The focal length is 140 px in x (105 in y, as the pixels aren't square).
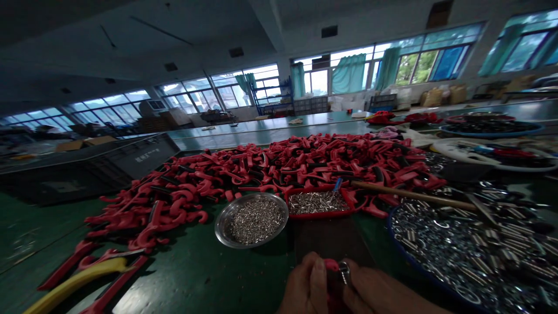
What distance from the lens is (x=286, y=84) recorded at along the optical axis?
15.514 feet

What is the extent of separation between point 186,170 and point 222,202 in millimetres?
223

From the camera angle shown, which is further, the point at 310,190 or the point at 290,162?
the point at 290,162

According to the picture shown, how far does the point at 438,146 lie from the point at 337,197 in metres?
0.572

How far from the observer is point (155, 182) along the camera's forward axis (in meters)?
0.493

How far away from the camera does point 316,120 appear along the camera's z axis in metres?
5.912

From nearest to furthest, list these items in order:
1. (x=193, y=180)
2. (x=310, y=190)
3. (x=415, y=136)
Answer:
(x=310, y=190) < (x=193, y=180) < (x=415, y=136)

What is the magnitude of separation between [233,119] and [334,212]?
7345mm

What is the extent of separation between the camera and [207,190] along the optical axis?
1.611ft

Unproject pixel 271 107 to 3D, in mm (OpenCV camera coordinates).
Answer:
(-482, -2815, 5619)

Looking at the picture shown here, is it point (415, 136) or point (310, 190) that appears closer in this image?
point (310, 190)

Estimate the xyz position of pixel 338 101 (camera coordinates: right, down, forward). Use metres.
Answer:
(2.068, -2.855, 5.053)

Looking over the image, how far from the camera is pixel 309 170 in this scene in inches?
19.62

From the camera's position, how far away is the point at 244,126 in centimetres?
644.2

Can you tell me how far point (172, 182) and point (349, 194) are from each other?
60.6 cm

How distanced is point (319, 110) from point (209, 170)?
533.7cm

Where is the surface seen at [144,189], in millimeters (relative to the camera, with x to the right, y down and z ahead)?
(-466, 135, 455)

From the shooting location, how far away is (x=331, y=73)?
4929 millimetres

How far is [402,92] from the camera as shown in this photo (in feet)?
14.557

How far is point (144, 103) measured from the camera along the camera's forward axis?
5783 millimetres

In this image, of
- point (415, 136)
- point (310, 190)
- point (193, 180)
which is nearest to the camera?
point (310, 190)

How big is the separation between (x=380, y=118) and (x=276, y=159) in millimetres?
1132
